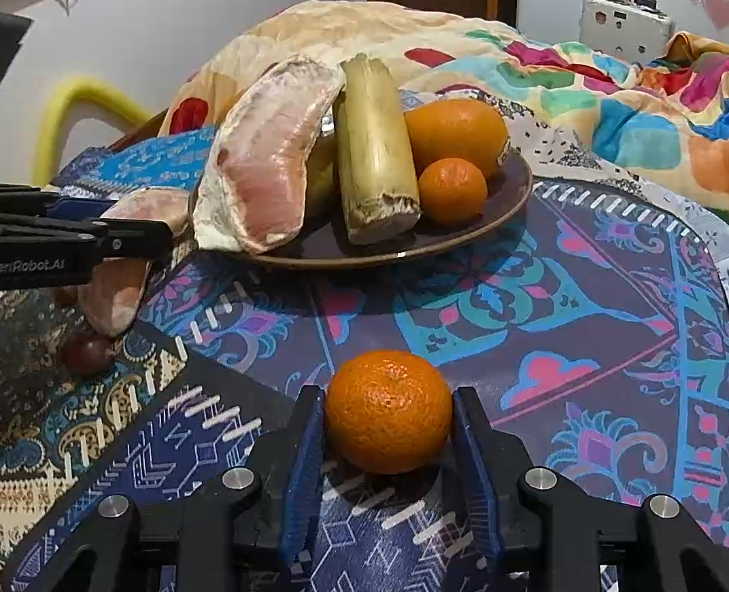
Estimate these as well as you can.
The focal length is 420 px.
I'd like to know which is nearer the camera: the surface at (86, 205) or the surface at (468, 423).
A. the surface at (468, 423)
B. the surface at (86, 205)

A

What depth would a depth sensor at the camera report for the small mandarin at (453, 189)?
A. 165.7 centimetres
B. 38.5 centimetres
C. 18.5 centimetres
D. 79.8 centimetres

C

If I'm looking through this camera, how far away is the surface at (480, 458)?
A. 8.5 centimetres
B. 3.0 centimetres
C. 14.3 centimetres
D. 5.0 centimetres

A

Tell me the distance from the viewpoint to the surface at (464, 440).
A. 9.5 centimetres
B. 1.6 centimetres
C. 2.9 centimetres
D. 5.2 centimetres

A

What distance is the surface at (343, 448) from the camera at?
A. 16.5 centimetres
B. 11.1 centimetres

B

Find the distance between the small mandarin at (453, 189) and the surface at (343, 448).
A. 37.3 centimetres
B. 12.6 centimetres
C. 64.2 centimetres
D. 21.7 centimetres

B

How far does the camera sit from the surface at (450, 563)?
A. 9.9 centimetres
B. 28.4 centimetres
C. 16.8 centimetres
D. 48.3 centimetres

A

